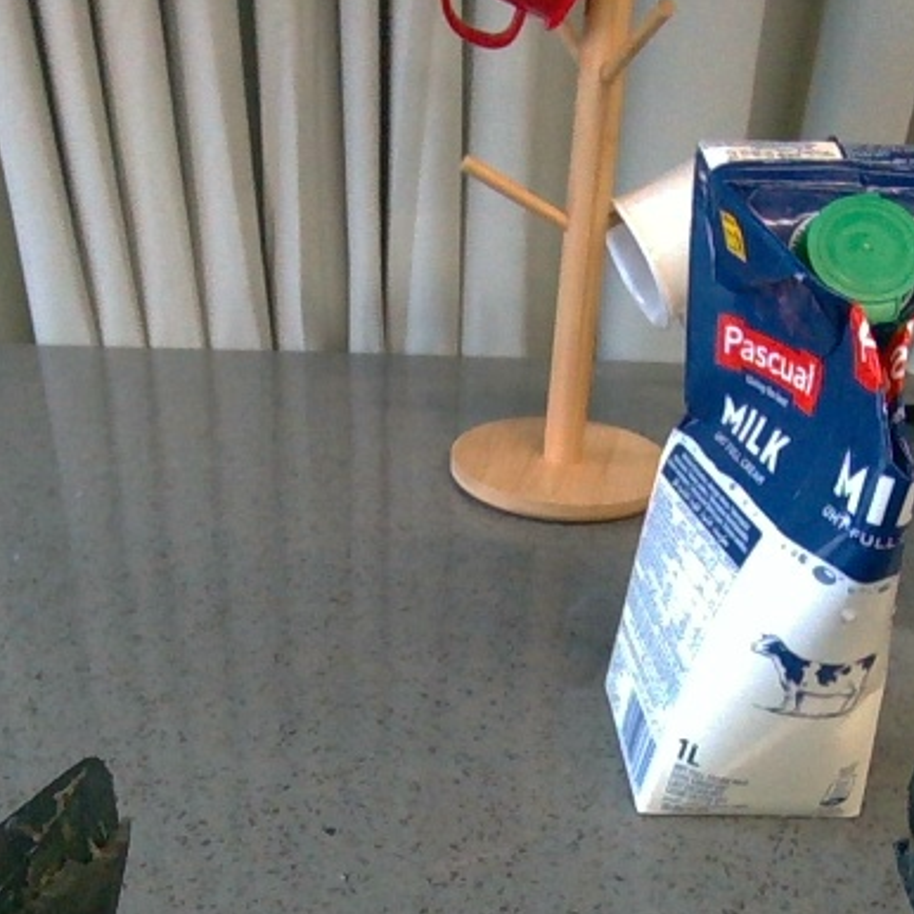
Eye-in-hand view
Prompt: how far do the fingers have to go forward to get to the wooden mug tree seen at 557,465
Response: about 40.9 cm

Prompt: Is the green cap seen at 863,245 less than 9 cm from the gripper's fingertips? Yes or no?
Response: no

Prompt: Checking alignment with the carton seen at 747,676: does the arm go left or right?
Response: right

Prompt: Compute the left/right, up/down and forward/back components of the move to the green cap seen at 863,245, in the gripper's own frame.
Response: right: 10.3 cm / up: 2.4 cm / forward: 16.3 cm

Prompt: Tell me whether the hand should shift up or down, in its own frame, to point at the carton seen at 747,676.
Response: down

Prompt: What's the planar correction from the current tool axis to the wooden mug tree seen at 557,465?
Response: right: 7.3 cm / down: 14.2 cm

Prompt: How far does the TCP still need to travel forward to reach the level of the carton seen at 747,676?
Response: about 13.8 cm

